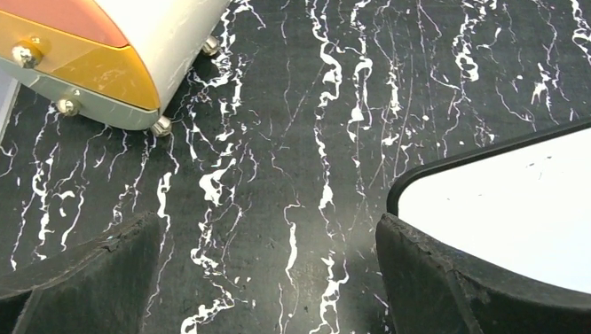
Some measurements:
[INFO] larger camera distance point (555,239) or point (196,317): point (196,317)
[INFO] larger camera distance point (277,79) or point (157,89): point (277,79)
[INFO] larger camera distance point (101,174) or point (95,93): point (101,174)
[INFO] depth at point (296,266) (cm): 38
